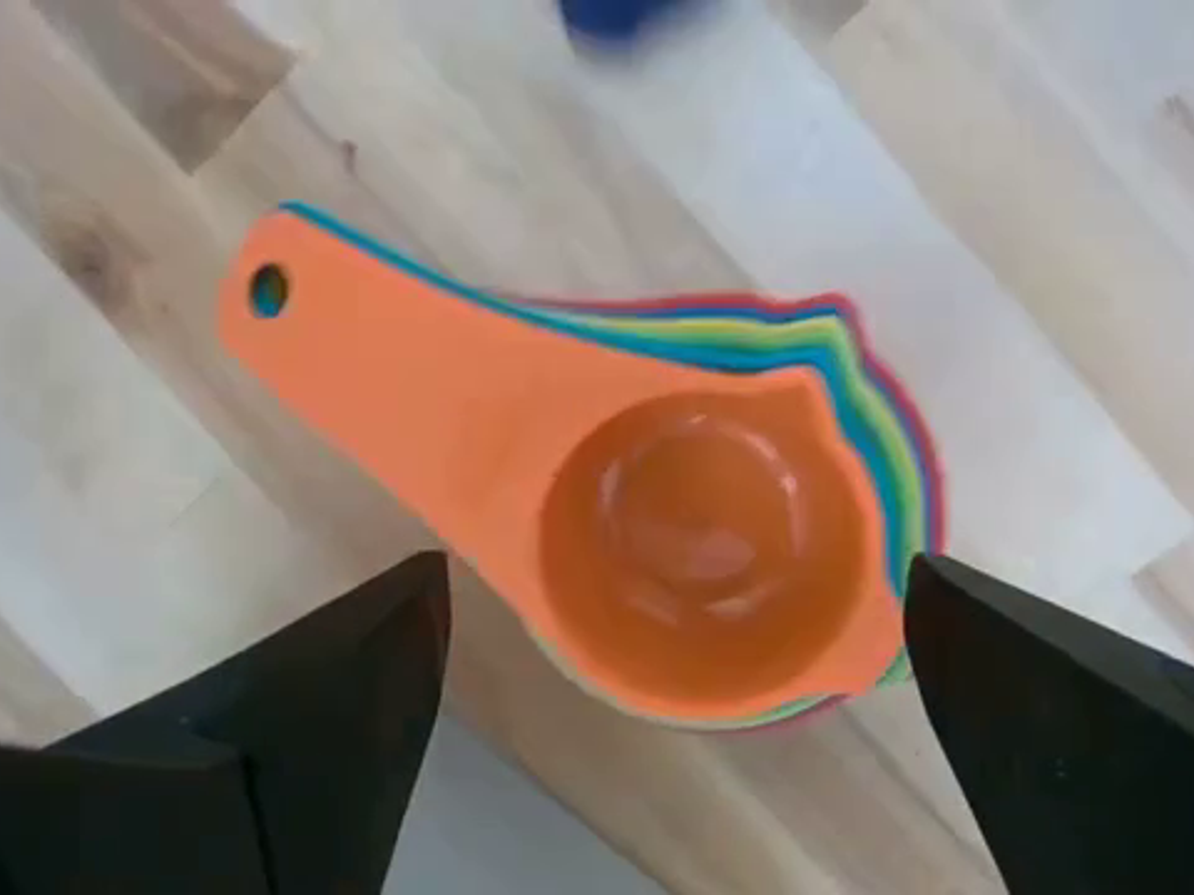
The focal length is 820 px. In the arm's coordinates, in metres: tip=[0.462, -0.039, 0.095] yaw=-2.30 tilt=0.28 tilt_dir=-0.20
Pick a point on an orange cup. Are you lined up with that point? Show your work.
Orange cup: pixel (643, 486)
Spot straight below the gripper: (697, 528)
Offset right in the image ≈ -0.010 m
Offset up in the image ≈ 0.008 m
Image right, in the arm's axes = (cos(yaw), sin(yaw)) = (cos(-2.30), sin(-2.30)) = (-0.666, -0.746)
Image up, in the arm's axes = (-sin(yaw), cos(yaw)) = (0.746, -0.666)
Move = offset right · image right + offset up · image up = -0.010 · (-0.666, -0.746) + 0.008 · (0.746, -0.666) = (0.013, 0.002) m
Goal = tip + move = (0.462, -0.039) + (0.013, 0.002) = (0.475, -0.037) m
Distance to move = √(0.013² + 0.002²) = 0.013 m
Lined up (within 0.02 m)? 0.013 < 0.02, so yes
